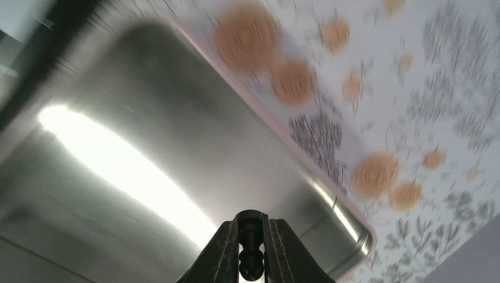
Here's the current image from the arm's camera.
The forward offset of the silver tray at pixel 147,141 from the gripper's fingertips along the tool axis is 7.1 centimeters.
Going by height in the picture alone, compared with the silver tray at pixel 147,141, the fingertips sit lower.
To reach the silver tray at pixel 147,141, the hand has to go left.
